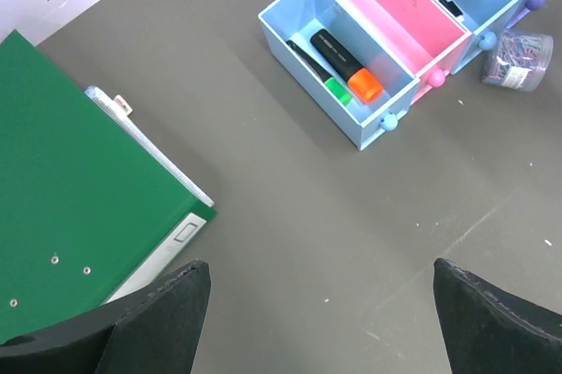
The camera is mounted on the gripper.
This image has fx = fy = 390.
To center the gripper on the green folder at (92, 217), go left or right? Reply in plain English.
To bring the tool in line with the green folder at (92, 217), nudge it left.
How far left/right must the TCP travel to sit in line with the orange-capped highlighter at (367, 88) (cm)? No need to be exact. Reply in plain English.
Measured sideways from the fingers, the position of the orange-capped highlighter at (367, 88) is 5 centimetres to the right.
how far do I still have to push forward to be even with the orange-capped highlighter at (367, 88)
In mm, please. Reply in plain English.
In the pointing direction, the distance still to close between the jaws and the orange-capped highlighter at (367, 88) is 314 millimetres.
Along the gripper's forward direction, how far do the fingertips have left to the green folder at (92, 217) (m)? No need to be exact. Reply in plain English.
Along the tool axis, the green folder at (92, 217) sits beyond the tool tip by 0.15 metres.
